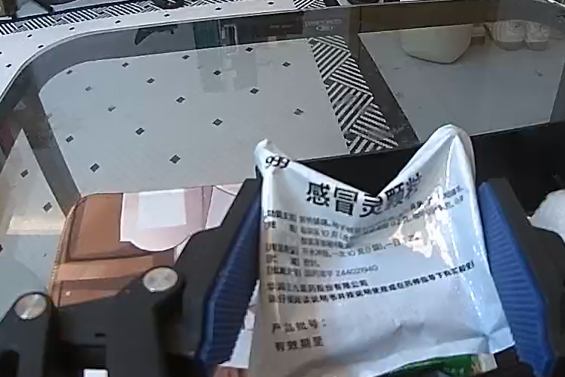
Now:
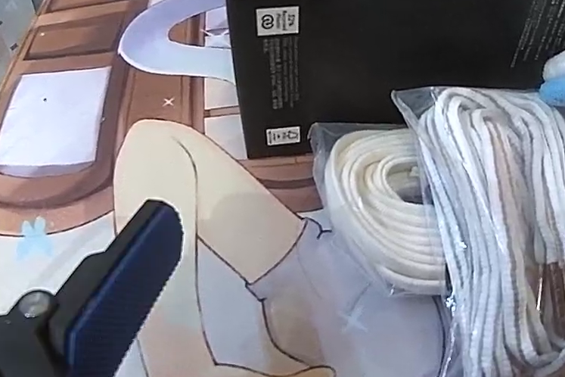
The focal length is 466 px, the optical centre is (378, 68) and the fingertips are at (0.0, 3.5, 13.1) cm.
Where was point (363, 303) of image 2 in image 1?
out of view
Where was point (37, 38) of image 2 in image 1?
[63, 295]
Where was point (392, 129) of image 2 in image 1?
out of view
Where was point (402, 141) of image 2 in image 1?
out of view
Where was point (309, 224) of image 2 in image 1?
out of view
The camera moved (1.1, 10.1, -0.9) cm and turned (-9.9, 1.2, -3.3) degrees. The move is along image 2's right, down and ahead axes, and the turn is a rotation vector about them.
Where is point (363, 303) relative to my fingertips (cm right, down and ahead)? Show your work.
In image 1: out of view, so can't triangulate
Depth by eye ≈ 13.5 cm
Right of the camera ≈ -0.5 cm
Down from the camera ≈ 7.5 cm
Offset = (right, down, depth) - fingertips = (-0.5, 7.5, 13.5) - (0.0, 3.5, 13.1) = (-0.5, 4.0, 0.4) cm
Would the fingertips close on that exact spot? no
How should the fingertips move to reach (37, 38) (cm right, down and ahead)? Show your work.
In image 1: (63, 295)
Lens distortion: too large to triangulate
Depth by eye ≈ 21.5 cm
Right of the camera ≈ -19.7 cm
Down from the camera ≈ -1.7 cm
Offset = (right, down, depth) - fingertips = (-19.7, -1.7, 21.5) - (0.0, 3.5, 13.1) = (-19.7, -5.2, 8.4) cm
Would the fingertips close on that exact spot? no
